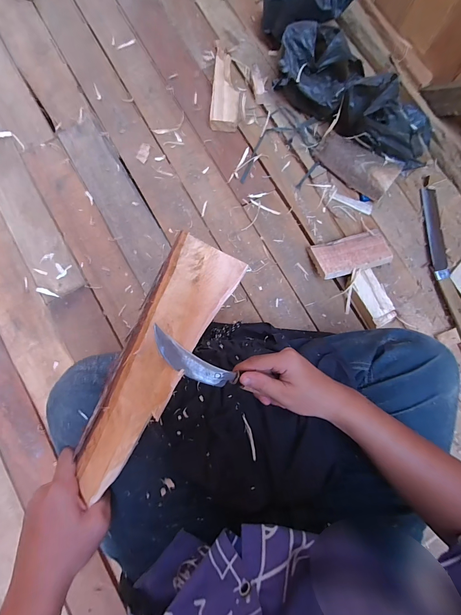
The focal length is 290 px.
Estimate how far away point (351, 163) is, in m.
0.597
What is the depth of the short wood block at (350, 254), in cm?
57.7
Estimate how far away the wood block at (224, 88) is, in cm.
64.1
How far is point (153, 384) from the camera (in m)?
0.305
